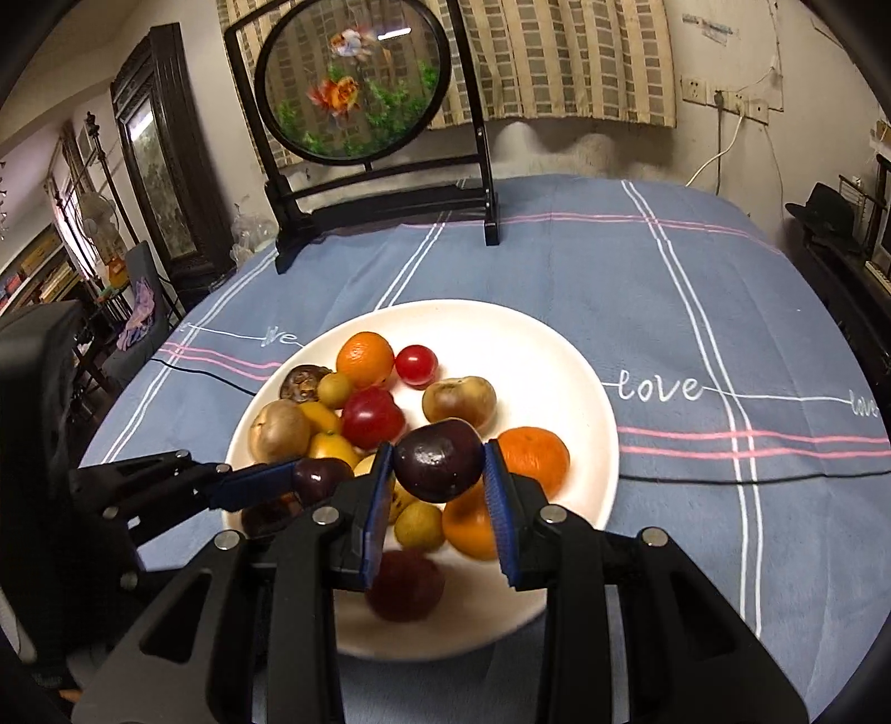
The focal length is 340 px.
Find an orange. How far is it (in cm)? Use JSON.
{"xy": [366, 355], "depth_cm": 23.6}
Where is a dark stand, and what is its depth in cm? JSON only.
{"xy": [298, 227], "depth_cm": 52.7}
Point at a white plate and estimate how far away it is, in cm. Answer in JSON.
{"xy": [546, 385], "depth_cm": 22.3}
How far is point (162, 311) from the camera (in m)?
1.477
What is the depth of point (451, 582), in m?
0.155
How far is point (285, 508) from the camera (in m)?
0.165
